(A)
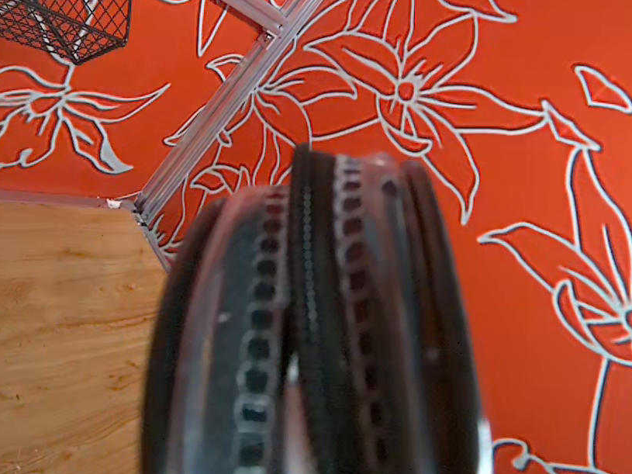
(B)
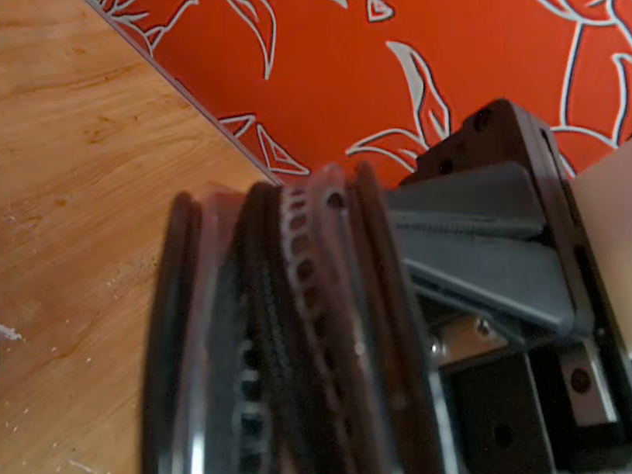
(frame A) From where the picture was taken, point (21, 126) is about seventy centimetres away.
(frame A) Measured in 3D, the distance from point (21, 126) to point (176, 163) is twenty-eight centimetres.
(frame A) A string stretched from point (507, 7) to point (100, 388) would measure sixty-nine centimetres.
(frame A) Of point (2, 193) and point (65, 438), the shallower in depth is point (65, 438).
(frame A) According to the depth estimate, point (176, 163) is ninety-five centimetres from the camera.
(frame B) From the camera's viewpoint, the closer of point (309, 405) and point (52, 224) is point (309, 405).
